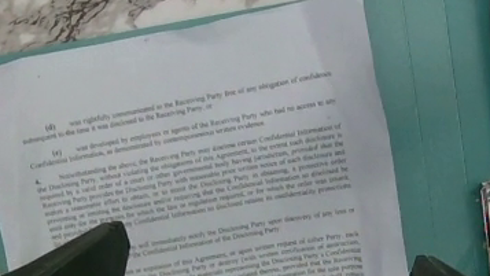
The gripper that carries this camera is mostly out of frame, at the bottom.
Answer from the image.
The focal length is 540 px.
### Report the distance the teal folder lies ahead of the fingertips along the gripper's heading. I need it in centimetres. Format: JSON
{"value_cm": 15.4}

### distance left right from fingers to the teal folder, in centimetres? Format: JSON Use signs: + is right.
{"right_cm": 8.1}

